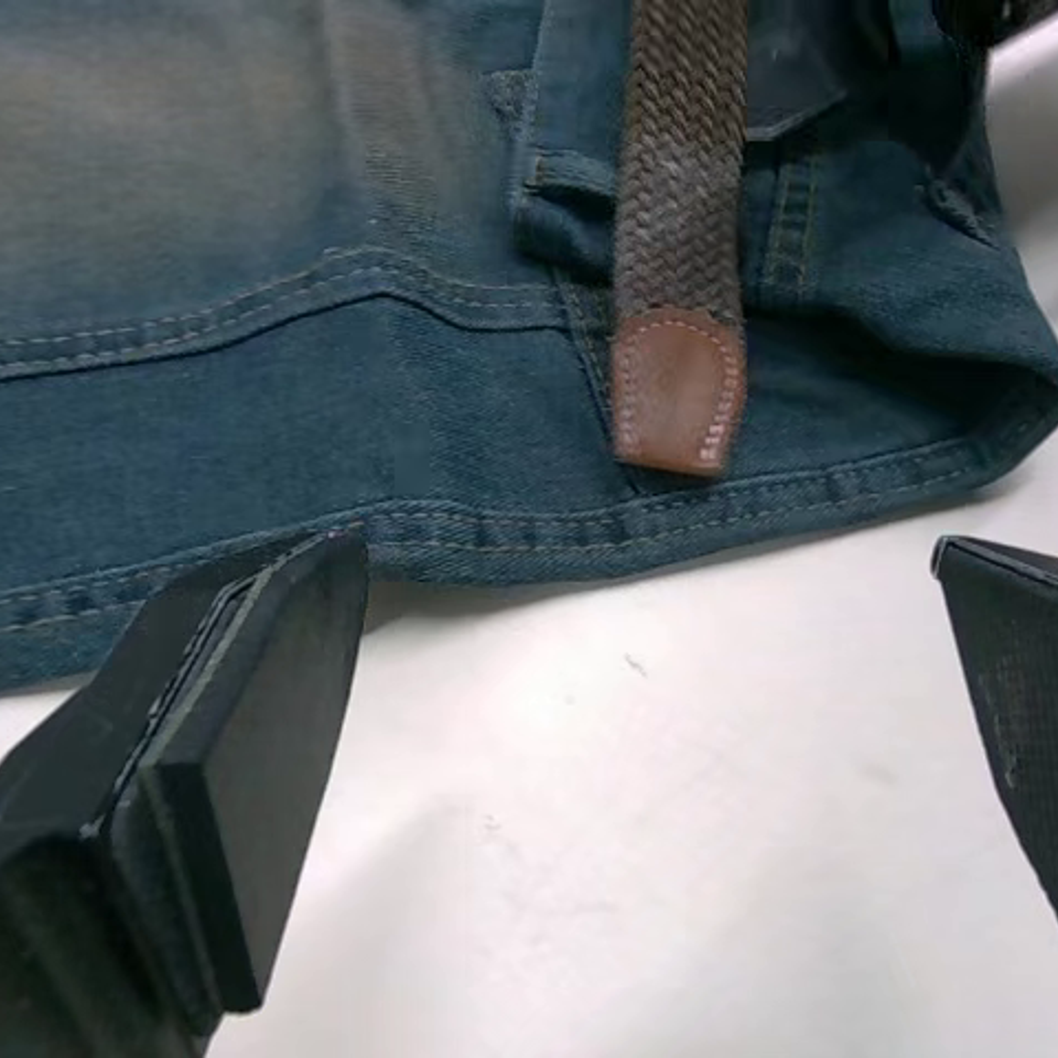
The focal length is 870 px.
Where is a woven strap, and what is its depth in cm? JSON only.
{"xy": [677, 351], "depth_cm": 19.0}
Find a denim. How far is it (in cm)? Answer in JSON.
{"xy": [256, 274], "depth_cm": 20.9}
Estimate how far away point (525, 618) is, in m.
0.183
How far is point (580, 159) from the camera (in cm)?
21.9
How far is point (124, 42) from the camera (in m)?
0.245
